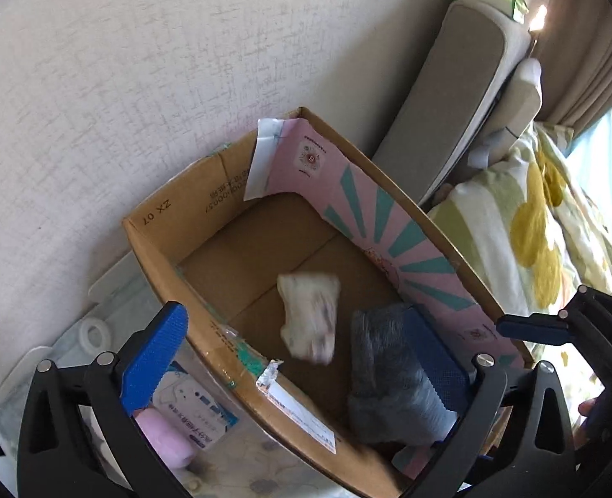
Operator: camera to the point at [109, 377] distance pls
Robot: 5.6 centimeters
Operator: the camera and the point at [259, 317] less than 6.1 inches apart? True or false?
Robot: False
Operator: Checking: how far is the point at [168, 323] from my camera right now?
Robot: 8.8 centimeters
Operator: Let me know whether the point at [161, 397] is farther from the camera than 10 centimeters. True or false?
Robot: True
